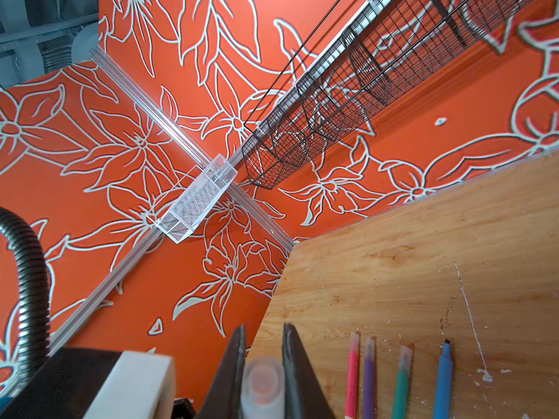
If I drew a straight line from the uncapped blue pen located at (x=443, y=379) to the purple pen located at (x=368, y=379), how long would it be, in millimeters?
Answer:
112
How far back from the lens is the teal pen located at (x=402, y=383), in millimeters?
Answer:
364
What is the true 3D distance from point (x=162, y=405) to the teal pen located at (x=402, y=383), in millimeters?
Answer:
389
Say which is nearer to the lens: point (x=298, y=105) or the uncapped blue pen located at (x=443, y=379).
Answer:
uncapped blue pen located at (x=443, y=379)
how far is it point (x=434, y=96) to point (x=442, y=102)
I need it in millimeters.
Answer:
20
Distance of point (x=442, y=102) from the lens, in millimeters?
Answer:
491
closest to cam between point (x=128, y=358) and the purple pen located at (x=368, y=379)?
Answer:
point (x=128, y=358)
